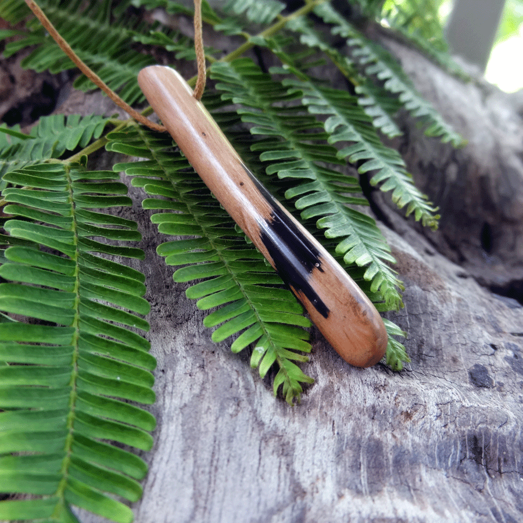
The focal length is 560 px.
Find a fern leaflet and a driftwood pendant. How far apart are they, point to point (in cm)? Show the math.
Fern leaflet: pixel (218, 261), depth ≈ 10.6 cm
Driftwood pendant: pixel (268, 224), depth ≈ 10.4 cm
Gap across the image ≈ 1.2 cm
Depth gap = 10.6 - 10.4 = 0.2 cm
Distance = sqrt(gap across the image^2 + depth gap^2) = sqrt(1.2^2 + 0.2^2) = 1.2 cm
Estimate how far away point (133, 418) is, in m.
0.089
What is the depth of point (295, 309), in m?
0.103
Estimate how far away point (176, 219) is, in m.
0.107
